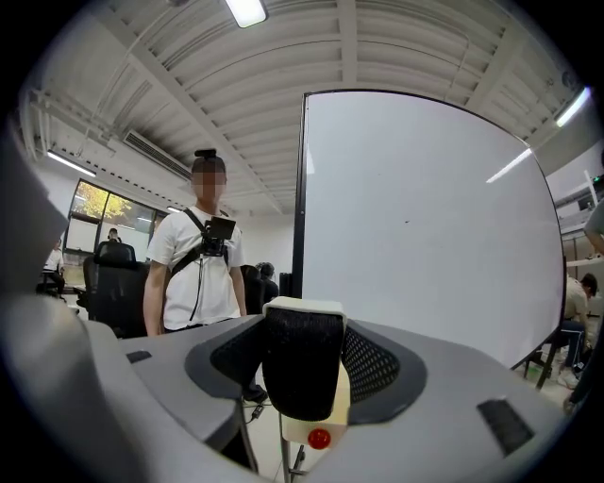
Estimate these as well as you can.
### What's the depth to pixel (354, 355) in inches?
3.0 inches

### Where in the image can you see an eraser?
(303, 363)

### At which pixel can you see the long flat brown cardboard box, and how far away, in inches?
I'd need a view that shows the long flat brown cardboard box, and this one doesn't.

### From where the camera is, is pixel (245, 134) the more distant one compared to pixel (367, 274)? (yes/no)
yes

